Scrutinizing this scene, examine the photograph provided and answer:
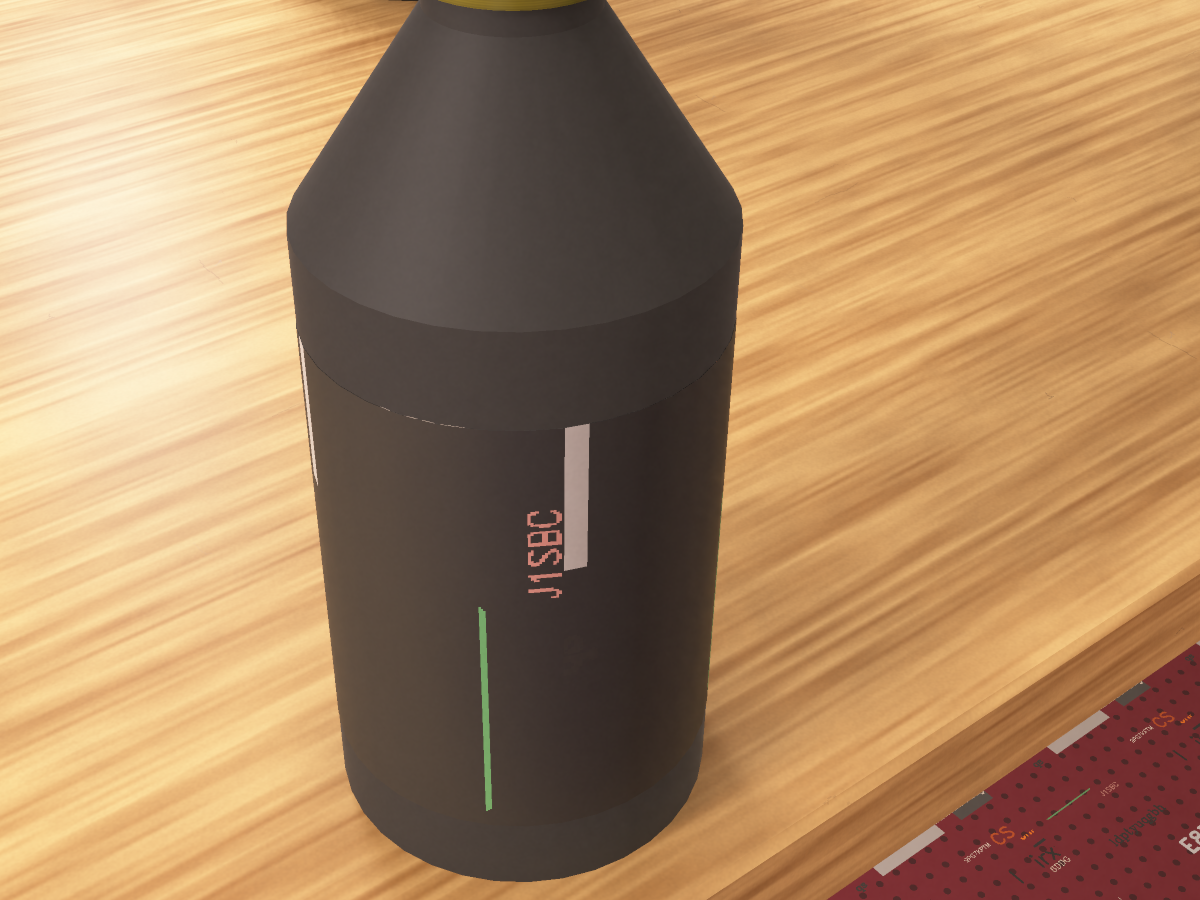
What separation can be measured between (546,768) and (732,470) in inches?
5.16

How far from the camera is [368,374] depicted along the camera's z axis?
235 mm

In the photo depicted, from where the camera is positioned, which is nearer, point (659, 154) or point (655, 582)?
point (659, 154)

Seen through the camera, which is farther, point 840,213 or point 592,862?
point 840,213

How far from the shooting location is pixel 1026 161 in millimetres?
523

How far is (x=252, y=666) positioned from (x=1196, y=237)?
1.010 ft

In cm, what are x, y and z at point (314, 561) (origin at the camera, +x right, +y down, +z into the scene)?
(-6.3, 2.4, 36.2)

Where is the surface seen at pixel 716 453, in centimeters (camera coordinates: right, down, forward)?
(1.9, 0.1, 26.2)

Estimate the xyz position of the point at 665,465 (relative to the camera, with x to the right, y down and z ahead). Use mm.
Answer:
(10, 2, 248)

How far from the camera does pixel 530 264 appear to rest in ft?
0.732

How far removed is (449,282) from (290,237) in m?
0.032

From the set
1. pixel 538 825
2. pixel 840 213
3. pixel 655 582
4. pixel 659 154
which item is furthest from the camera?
pixel 840 213

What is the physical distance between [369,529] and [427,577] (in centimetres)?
1.2

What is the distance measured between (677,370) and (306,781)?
0.123 meters

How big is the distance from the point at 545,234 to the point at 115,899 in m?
0.148

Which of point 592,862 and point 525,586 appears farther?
point 592,862

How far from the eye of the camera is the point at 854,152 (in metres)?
0.526

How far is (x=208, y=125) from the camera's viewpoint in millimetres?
534

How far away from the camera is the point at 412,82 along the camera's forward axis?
22.7 cm

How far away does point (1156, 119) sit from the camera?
21.64 inches

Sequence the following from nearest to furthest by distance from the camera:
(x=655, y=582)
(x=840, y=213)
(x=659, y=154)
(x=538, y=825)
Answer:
(x=659, y=154) < (x=655, y=582) < (x=538, y=825) < (x=840, y=213)

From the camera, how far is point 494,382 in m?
0.229

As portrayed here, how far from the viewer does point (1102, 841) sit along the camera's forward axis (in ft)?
4.375
